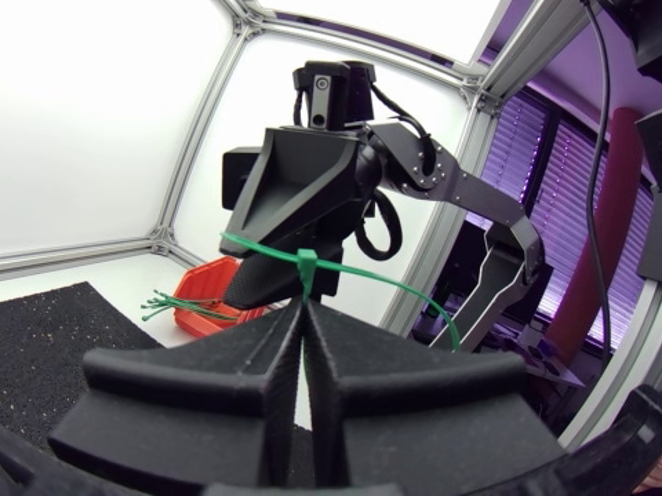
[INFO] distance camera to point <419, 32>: 574 mm.
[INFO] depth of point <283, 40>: 762 mm.
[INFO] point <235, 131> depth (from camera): 819 mm.
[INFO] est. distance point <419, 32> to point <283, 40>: 411 mm.
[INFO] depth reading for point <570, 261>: 2184 mm.
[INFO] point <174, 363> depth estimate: 41 mm.
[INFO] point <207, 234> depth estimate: 870 mm.
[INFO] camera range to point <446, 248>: 734 mm.
